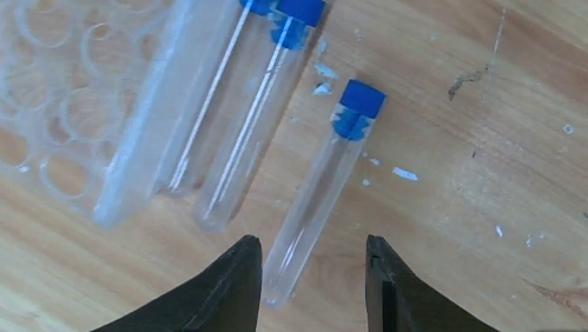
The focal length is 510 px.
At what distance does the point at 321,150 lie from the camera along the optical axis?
170mm

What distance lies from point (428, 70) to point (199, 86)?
0.243 ft

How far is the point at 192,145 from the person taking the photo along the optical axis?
0.573ft

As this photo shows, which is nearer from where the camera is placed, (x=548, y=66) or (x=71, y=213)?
(x=548, y=66)

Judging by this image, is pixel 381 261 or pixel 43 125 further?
pixel 43 125

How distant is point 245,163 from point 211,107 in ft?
0.071

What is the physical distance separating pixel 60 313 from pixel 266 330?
81mm

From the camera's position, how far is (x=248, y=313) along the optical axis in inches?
4.75

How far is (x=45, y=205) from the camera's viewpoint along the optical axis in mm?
190

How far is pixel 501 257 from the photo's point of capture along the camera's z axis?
6.65 inches

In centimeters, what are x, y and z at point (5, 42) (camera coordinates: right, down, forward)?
(-9.6, -4.1, 17.7)

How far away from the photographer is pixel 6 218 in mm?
194

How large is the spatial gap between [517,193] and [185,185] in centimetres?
11.3

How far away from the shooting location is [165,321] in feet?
0.281

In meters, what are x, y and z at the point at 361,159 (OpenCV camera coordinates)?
(0.023, -0.002, 0.169)

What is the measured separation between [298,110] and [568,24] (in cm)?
8.8

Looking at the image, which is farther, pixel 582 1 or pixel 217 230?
pixel 217 230

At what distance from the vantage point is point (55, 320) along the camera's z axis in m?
0.201

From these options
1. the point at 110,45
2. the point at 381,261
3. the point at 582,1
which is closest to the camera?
the point at 381,261

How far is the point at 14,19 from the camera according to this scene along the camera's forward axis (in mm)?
175

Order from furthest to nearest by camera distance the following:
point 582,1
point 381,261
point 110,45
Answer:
point 110,45, point 582,1, point 381,261

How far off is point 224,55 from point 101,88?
4.4 cm

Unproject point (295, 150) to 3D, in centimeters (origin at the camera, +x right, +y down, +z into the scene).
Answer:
(0.1, -0.5, 17.1)
